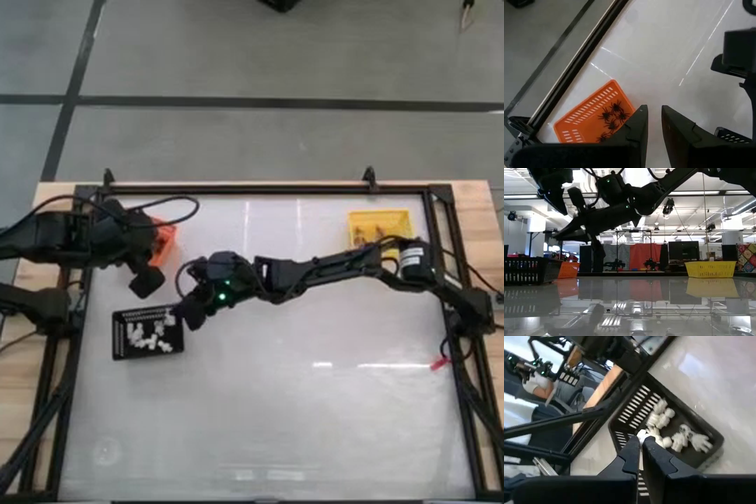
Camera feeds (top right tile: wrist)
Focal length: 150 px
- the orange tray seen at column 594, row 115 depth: 0.334 meters.
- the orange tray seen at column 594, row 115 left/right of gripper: Left.
